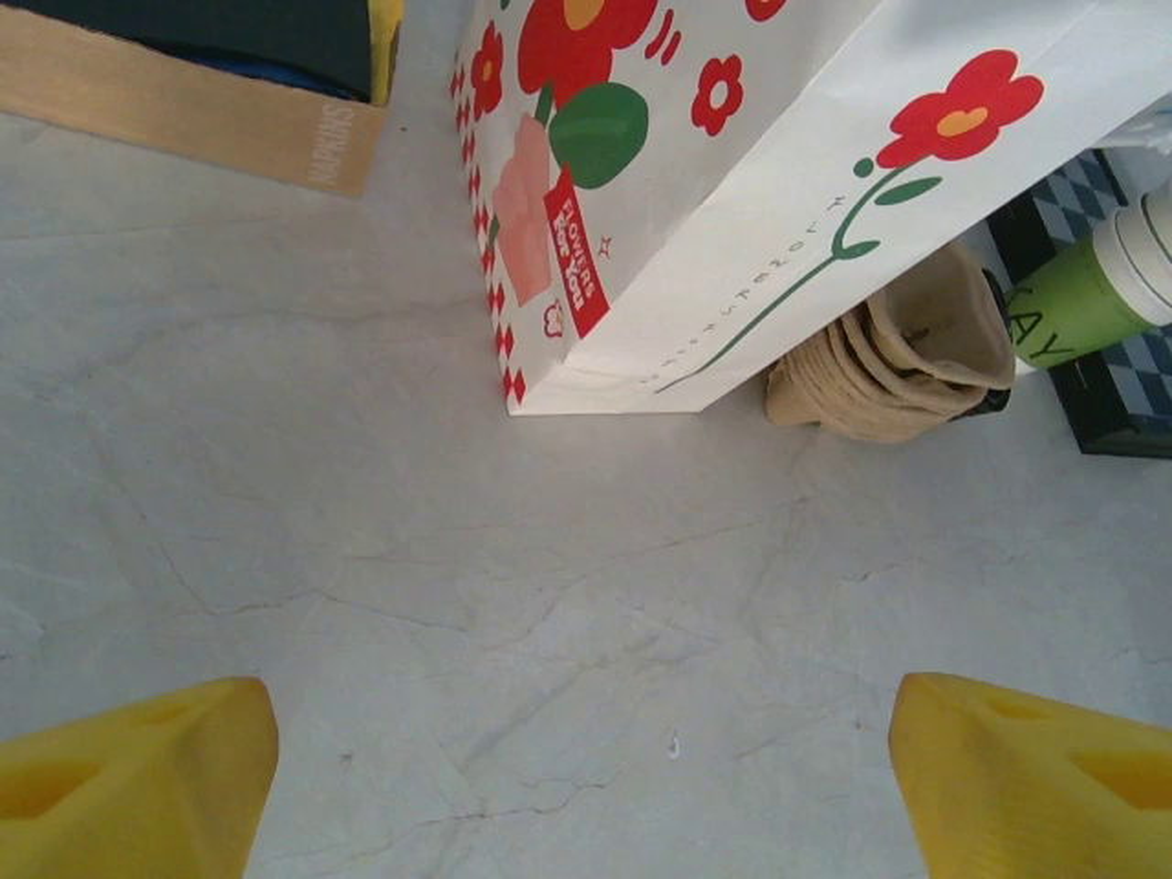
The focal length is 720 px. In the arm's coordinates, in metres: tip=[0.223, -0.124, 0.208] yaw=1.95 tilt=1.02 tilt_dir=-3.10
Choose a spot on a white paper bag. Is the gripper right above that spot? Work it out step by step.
White paper bag: pixel (702, 174)
Going straight down, the gripper lands at: (314, 777)
Offset right in the picture ~ 0.056 m
Offset up in the picture ~ 0.154 m
Picture right, in the arm's axes = (cos(yaw), sin(yaw)) = (cos(1.95), sin(1.95)) = (-0.370, 0.929)
Picture up, in the arm's axes = (-sin(yaw), cos(yaw)) = (-0.929, -0.370)
Move = offset right * picture right + offset up * picture up = 0.056 * (-0.370, 0.929) + 0.154 * (-0.929, -0.370) = (-0.164, -0.005) m
New position = tip + move = (0.223, -0.124) + (-0.164, -0.005) = (0.059, -0.129) m
Distance to move = sqrt((-0.164)**2 + (-0.005)**2) = 0.164 m
Lined up (within 0.02 m)? 0.164 >= 0.02, so no
